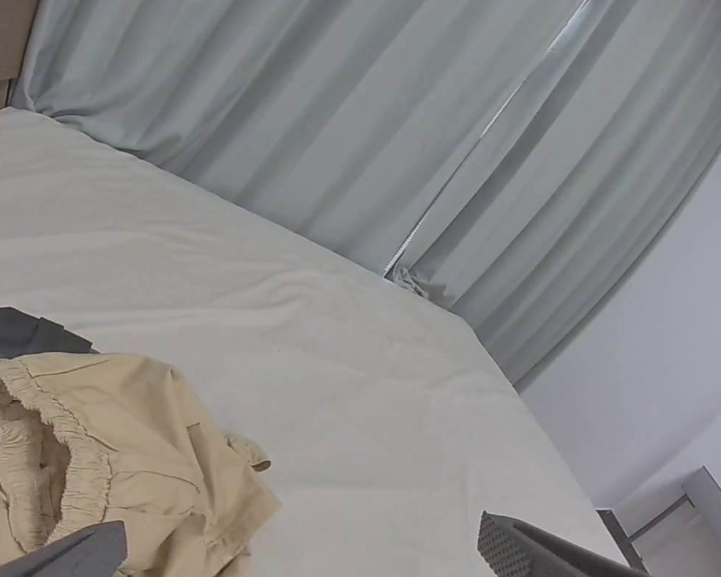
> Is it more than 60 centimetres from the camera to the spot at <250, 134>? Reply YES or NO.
YES
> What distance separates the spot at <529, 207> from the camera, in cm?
156.2 centimetres, roughly.
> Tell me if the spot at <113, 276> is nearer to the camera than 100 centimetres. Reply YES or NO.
YES
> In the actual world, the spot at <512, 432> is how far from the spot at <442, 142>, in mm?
The distance is about 977 millimetres.
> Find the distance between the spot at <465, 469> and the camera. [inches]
The depth is 28.3 inches.
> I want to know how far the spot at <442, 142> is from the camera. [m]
The depth is 1.316 metres.
